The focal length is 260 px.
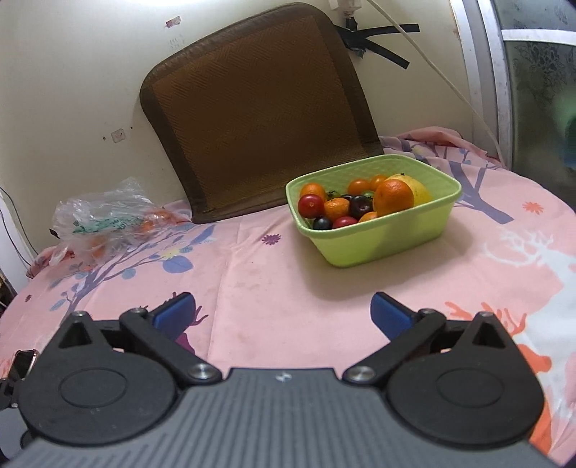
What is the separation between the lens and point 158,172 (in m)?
0.512

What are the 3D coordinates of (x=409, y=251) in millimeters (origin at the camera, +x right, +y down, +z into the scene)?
(127, 22, 244)

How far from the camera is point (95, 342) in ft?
0.199

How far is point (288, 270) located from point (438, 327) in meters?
0.210

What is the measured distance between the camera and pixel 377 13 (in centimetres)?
35.8

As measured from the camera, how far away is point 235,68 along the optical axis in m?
0.403

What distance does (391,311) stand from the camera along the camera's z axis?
103mm

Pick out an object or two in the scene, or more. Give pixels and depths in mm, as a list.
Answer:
- brown woven cushion [259,108]: 440 mm
- yellow fruit [420,187]: 243 mm
- light green basket [403,238]: 233 mm

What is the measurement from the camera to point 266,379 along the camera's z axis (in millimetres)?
54

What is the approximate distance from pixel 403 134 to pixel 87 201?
63.5 cm

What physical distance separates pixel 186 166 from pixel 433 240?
447mm

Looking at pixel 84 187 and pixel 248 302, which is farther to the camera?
pixel 84 187

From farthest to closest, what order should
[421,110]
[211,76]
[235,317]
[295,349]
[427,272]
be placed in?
[421,110] → [211,76] → [235,317] → [427,272] → [295,349]

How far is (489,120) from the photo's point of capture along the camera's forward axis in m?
0.409

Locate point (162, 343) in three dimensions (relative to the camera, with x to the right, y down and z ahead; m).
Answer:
(-0.034, 0.033, 0.067)

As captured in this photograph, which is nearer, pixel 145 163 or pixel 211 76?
pixel 211 76

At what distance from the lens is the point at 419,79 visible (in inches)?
16.55

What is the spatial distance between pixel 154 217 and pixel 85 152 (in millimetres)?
253
